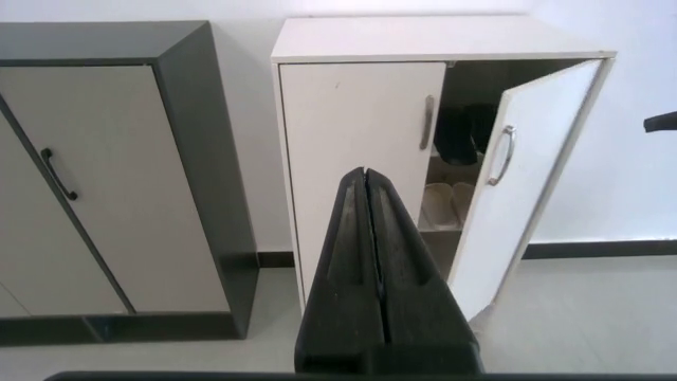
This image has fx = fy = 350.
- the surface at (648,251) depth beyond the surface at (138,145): 24.3 inches
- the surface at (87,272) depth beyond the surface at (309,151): 6.9 inches
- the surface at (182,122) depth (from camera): 22.7 inches
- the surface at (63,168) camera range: 23.2 inches
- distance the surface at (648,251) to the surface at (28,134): 67.7 inches
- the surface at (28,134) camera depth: 21.7 inches
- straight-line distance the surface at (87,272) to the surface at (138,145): 14.5 inches
